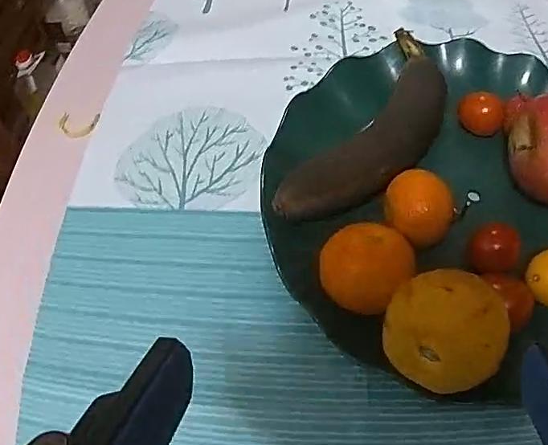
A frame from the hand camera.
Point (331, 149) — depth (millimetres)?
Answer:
260 millimetres or so.
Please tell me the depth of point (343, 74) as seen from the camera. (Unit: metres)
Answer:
Around 0.302 metres.
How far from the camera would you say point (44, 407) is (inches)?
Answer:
The depth is 9.3 inches.
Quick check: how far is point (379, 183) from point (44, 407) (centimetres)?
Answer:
About 22.1 centimetres.
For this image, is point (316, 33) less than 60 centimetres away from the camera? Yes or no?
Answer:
yes
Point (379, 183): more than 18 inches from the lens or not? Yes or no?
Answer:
no
